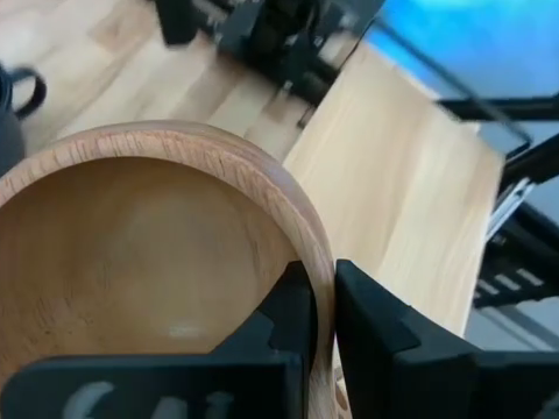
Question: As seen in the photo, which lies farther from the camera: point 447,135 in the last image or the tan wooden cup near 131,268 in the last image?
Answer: point 447,135 in the last image

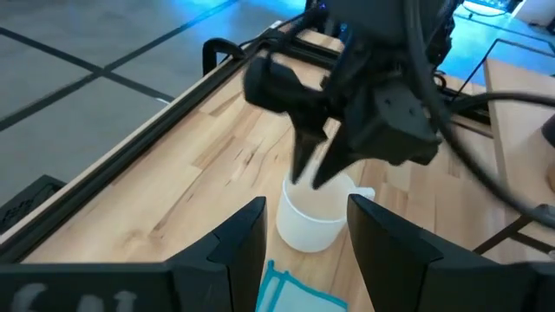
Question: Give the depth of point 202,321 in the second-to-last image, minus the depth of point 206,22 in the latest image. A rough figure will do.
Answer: -254cm

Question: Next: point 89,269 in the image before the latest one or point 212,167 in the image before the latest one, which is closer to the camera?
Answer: point 212,167 in the image before the latest one

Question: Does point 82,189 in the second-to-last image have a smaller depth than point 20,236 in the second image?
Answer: yep

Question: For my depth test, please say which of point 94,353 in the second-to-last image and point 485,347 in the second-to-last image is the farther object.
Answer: point 485,347 in the second-to-last image

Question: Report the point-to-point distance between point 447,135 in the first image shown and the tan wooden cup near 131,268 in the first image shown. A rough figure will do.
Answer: 33cm

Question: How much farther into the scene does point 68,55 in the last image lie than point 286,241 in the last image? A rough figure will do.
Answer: 165cm

